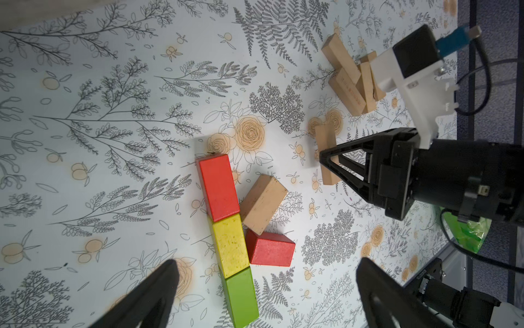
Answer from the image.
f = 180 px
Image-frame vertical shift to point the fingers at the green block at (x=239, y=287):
down
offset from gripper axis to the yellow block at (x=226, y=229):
3.9 cm left / 5.5 cm down
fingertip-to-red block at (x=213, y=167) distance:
10.9 cm
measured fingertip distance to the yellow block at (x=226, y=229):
10.4 cm
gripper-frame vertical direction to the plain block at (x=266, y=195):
down
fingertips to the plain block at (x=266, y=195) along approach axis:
11.0 cm
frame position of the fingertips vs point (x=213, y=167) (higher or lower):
lower
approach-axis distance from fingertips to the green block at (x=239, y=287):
5.9 cm
